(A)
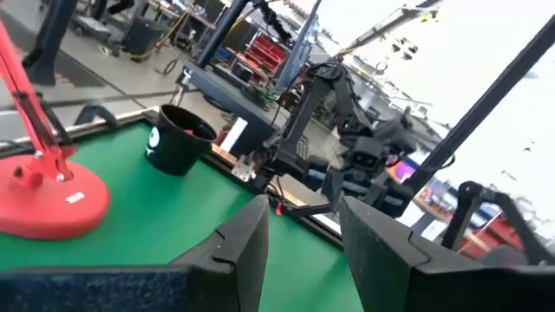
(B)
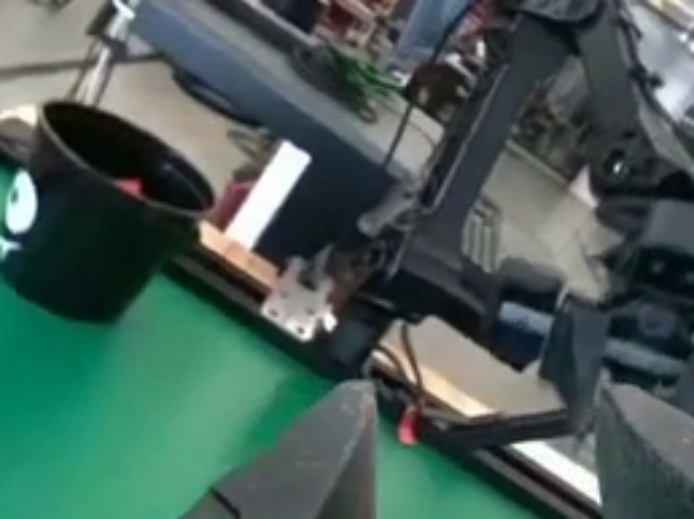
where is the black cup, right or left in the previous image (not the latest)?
Left
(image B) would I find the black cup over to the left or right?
Left
